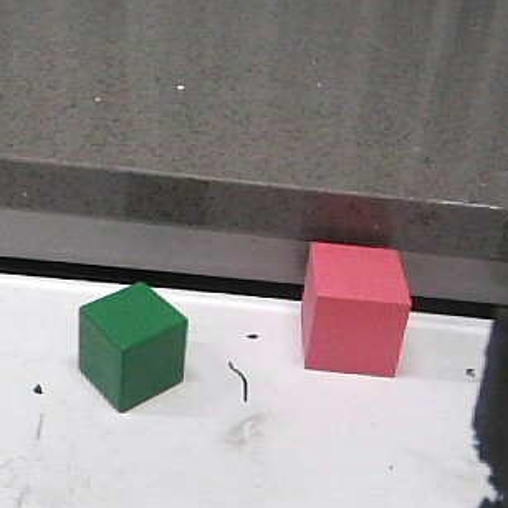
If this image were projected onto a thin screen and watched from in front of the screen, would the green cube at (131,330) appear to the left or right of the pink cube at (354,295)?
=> left
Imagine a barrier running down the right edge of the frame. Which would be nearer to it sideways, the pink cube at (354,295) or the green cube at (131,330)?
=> the pink cube
